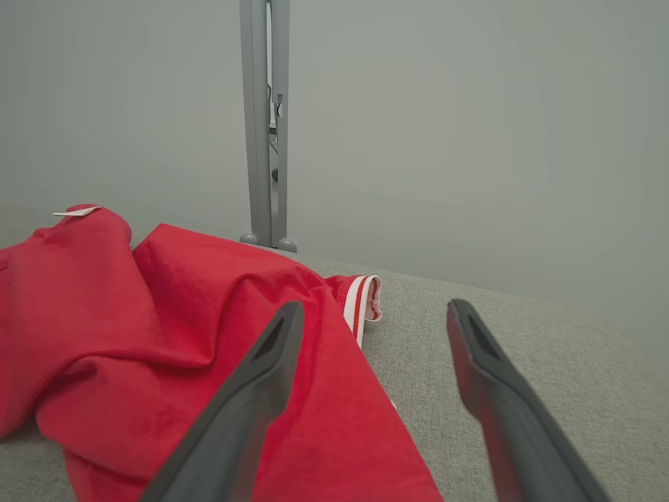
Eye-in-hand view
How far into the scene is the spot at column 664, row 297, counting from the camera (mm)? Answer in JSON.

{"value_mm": 559}

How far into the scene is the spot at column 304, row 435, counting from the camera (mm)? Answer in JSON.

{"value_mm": 156}

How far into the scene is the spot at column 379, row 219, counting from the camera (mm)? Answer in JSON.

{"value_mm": 660}

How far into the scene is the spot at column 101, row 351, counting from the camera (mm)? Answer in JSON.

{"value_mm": 184}

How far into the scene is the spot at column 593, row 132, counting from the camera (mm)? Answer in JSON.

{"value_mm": 507}

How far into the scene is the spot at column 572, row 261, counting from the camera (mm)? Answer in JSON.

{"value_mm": 585}

